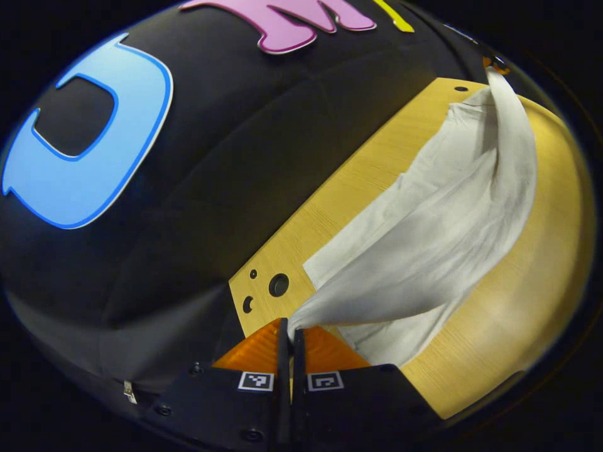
Measured from the camera, the farther of point (369, 166) and point (308, 273) is point (369, 166).
From the lens, point (344, 162) is about 469 millimeters away.
Of point (320, 196) and point (334, 80), nearest the camera position is point (334, 80).
Looking at point (331, 88) and point (380, 136), the one further back is point (380, 136).
From point (331, 88) to point (369, 166) it is 218 millimeters.
In the real scene, point (344, 162) and point (334, 80) are separated by 238 millimeters, point to point.
The vector from point (308, 273) to point (380, 136) has a length of 428 millimeters.
